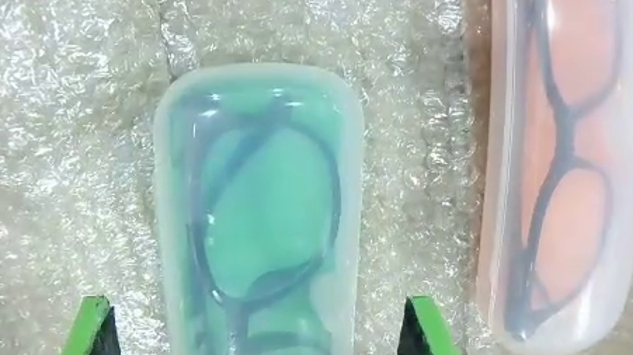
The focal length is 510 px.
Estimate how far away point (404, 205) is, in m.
0.173
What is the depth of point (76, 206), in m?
0.165
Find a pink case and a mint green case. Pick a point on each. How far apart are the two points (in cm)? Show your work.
Pink case: pixel (564, 115), depth ≈ 15.0 cm
Mint green case: pixel (260, 271), depth ≈ 15.5 cm
Gap in the image plane ≈ 11.1 cm
Depth gap = 15.5 - 15.0 = 0.5 cm
Total distance = √(gap in the image plane² + depth gap²) = √(11.1² + 0.5²) = 11.1 cm
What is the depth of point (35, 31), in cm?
14.7
